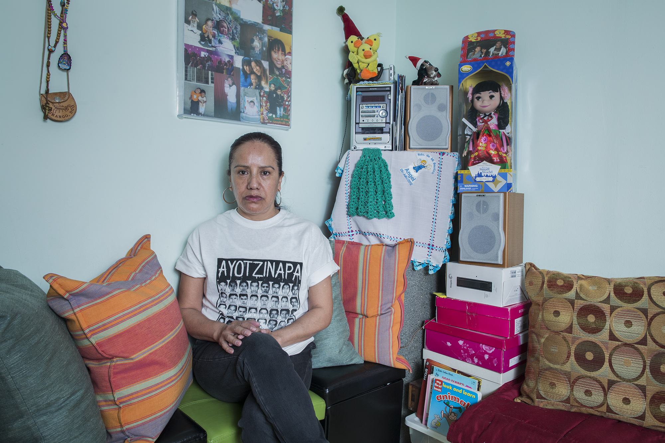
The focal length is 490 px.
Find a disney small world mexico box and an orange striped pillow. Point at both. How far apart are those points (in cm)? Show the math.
Disney small world mexico box: pixel (486, 112), depth ≈ 162.6 cm
Orange striped pillow: pixel (374, 297), depth ≈ 155.2 cm
Difference in the image plane ≈ 71.2 cm
Depth difference = 162.6 - 155.2 = 7.4 cm
Total distance = √(difference in the image plane² + depth difference²) = √(71.2² + 7.4²) = 71.6 cm
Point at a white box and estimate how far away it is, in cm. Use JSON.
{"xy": [476, 372], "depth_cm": 151.5}
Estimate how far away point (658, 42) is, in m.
1.412
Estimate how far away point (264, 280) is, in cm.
139.3
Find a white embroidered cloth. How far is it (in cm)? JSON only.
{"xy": [408, 205], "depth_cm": 170.8}
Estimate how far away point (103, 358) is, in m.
1.086
